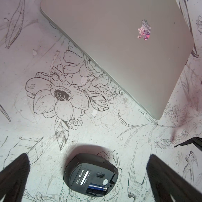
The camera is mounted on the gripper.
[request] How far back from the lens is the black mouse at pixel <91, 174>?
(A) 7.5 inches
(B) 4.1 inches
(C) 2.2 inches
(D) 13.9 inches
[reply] A
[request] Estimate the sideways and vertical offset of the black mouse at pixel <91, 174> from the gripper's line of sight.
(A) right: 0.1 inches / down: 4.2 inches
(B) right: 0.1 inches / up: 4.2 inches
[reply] A
